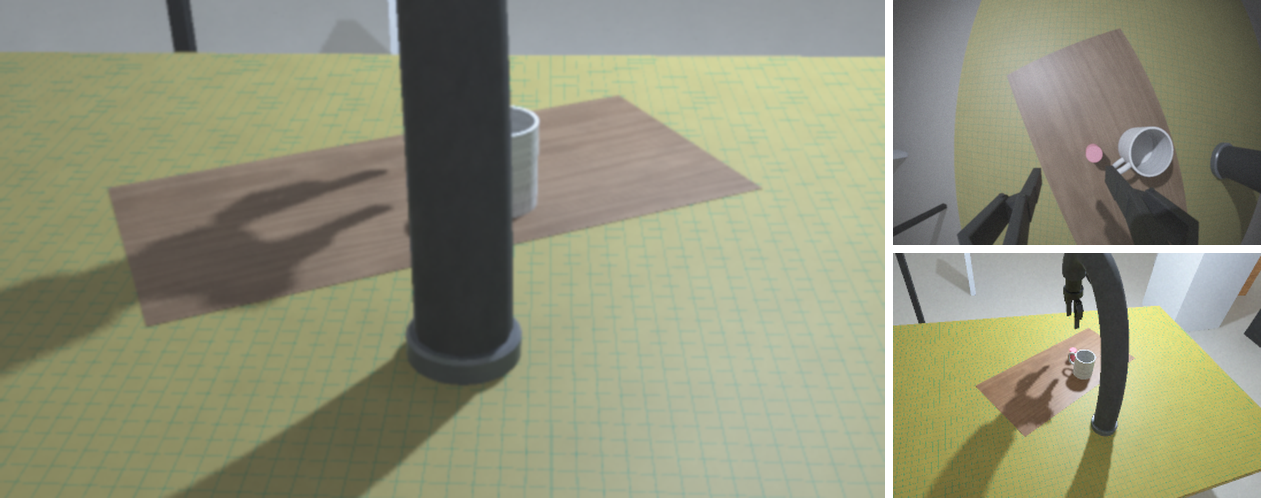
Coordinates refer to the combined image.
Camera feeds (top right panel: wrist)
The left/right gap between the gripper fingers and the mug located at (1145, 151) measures 15.6 centimeters to the right.
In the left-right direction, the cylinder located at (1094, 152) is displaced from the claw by 4.2 centimeters to the right.
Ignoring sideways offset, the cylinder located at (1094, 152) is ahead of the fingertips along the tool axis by 11.4 centimeters.
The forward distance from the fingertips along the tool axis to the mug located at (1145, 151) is 14.2 centimeters.
